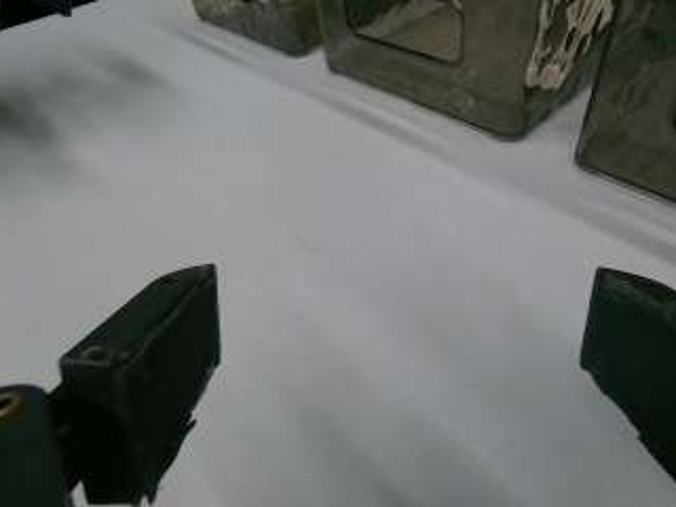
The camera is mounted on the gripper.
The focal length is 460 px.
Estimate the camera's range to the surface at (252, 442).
14.3 cm
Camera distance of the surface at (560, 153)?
21.6 cm
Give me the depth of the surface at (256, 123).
27.6 cm
